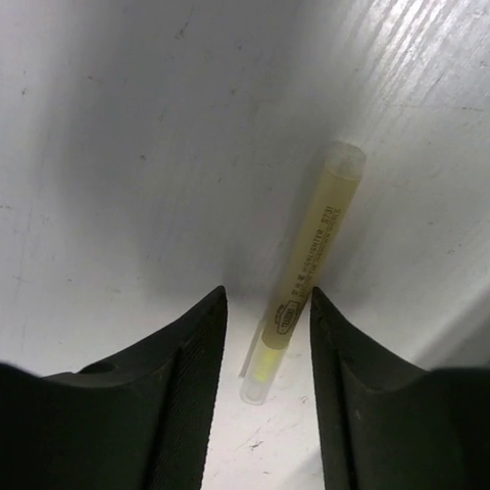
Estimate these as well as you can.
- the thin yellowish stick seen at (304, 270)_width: 12 mm
